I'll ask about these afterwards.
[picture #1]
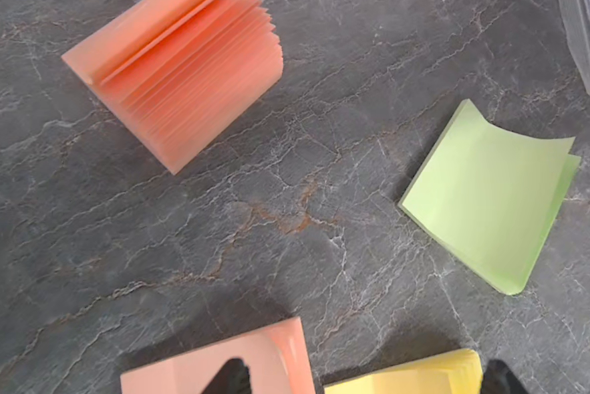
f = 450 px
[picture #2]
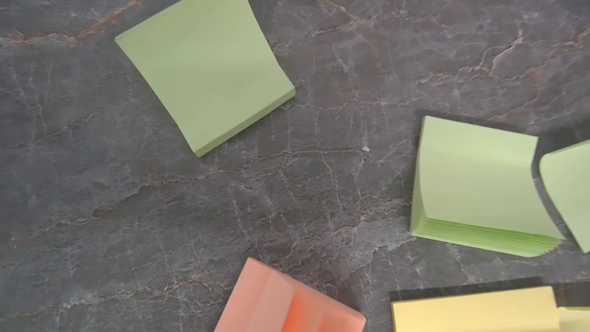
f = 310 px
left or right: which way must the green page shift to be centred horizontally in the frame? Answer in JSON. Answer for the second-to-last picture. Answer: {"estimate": "left"}
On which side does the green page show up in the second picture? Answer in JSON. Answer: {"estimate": "left"}
